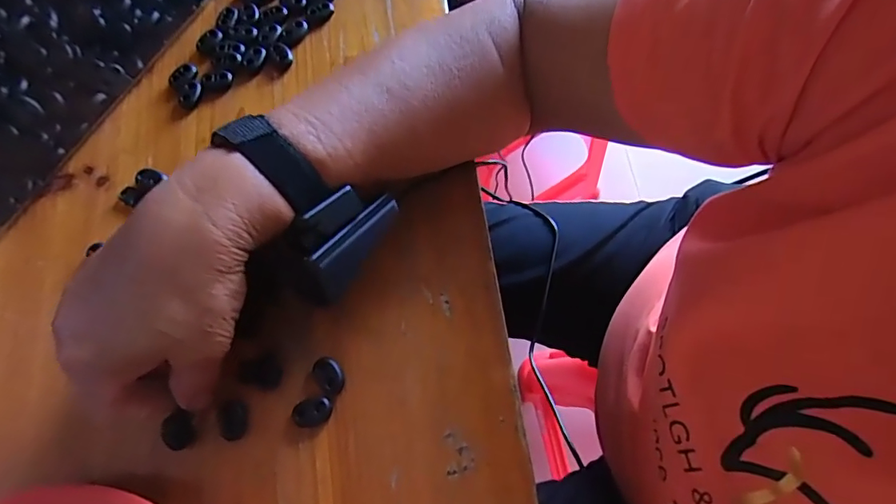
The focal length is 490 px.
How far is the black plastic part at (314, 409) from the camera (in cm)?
27.5
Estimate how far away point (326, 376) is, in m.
0.277
